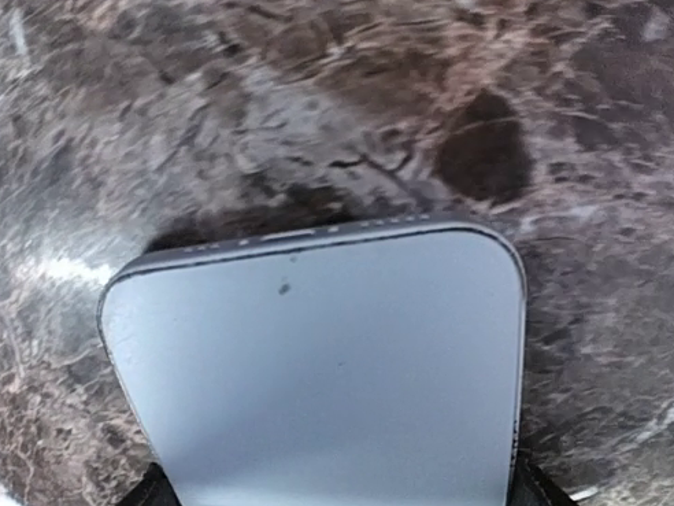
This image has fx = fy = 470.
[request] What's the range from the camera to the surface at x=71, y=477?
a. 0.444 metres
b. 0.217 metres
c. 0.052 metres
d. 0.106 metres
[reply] d
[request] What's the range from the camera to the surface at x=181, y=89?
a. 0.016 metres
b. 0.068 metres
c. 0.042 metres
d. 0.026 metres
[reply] b
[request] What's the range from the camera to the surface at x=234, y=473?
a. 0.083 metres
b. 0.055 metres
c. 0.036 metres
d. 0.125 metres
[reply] a
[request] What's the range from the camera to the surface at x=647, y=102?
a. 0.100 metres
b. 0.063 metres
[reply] b
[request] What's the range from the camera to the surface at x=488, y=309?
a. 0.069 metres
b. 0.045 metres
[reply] a
